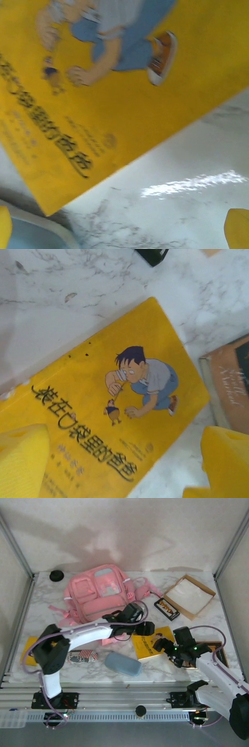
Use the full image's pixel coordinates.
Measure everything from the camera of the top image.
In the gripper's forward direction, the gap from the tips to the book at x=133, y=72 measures 4.3cm.
